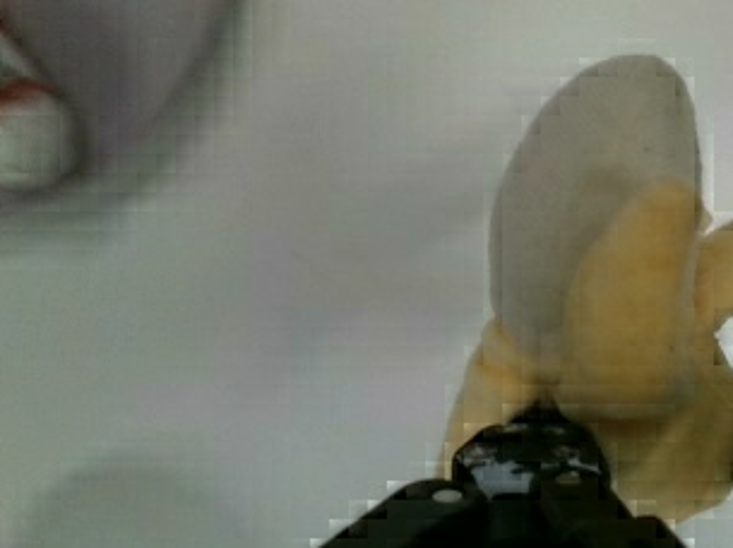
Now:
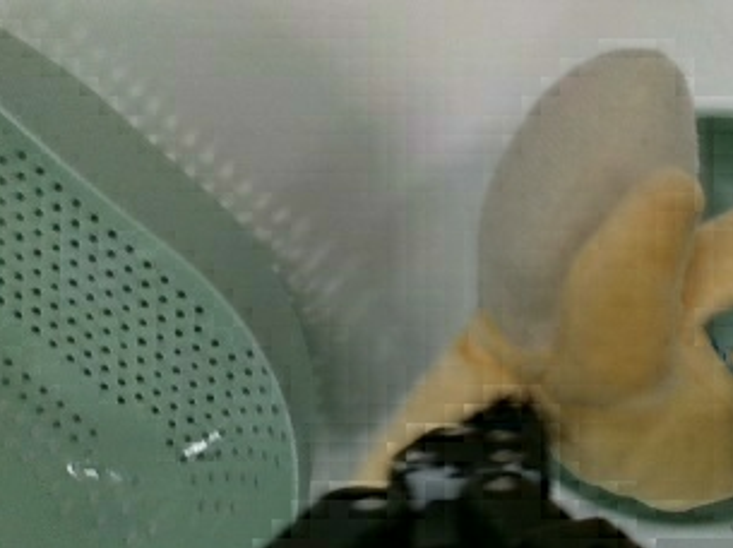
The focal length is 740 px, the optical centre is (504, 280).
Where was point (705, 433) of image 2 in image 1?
moved
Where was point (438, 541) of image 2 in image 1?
on the gripper
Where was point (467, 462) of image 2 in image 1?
on the gripper
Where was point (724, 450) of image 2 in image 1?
moved
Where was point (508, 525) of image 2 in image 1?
on the gripper
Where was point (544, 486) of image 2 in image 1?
on the gripper
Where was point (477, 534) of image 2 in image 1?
on the gripper
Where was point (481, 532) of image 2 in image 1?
on the gripper
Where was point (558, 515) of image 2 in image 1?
on the gripper
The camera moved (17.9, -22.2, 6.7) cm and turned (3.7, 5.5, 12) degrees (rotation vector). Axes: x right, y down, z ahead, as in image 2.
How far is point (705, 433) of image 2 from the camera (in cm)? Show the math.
Same point in image 1: it moved, so can't triangulate
Depth ≈ 15.1 cm
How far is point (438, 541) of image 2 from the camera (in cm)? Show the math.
Same point in image 1: it moves with the camera, so can't triangulate
Depth ≈ 10.4 cm
